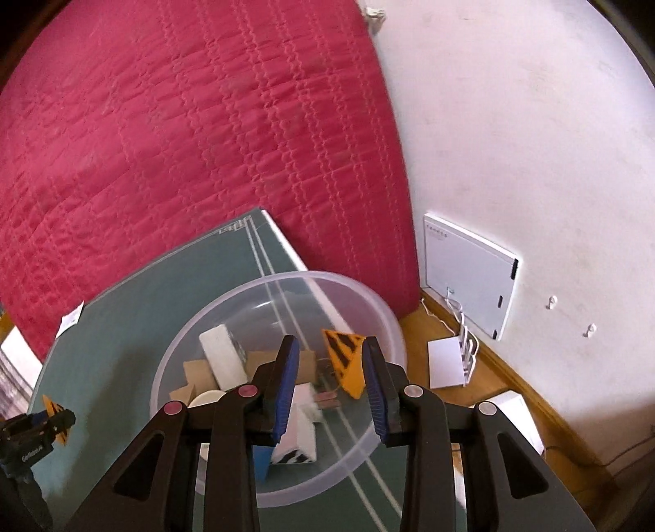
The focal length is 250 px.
Distance from the orange striped wedge @ column 346, row 360 to the spot at column 494, row 333, in inches? Number only.
Answer: 30.3
need distance the spot at column 206, row 211 to the spot at column 420, row 416
[inches] Number only.
Answer: 27.5
What distance is the orange striped wedge @ column 346, row 360 from the camera at, in inches? Number only.
Answer: 6.7
I'd like the distance from the camera to the spot at column 420, row 416. [inches] Number only.
Answer: 2.5
how far away is the spot at column 269, row 143 from the camera in this shot
[inches] Number only.
Answer: 23.8
Camera-wise, the spot at column 197, row 325 or the spot at column 493, row 250, which is closer?
Answer: spot at column 197, row 325
Calculate the distance from the spot at column 269, row 143 to the spot at column 493, row 250. [inches] Number only.
Answer: 26.8
Find the depth of the spot at column 494, row 333. [inches] Number only.
Answer: 27.5
